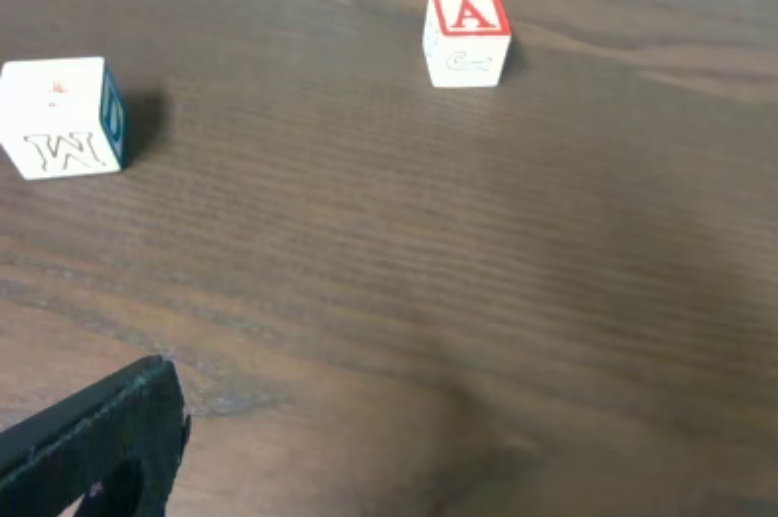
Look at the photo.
<question>side-to-side offset of the cube at pixel [468, 32] from fingertips</question>
<answer>left 0.7 centimetres</answer>
<question>To have my jaws aim straight at the cube at pixel [468, 32], which way in my camera view: up or down?</question>
<answer>up</answer>
<question>Still short of the cube at pixel [468, 32] after the jaws advance 41 centimetres straight ahead? True or false?</question>
<answer>false</answer>
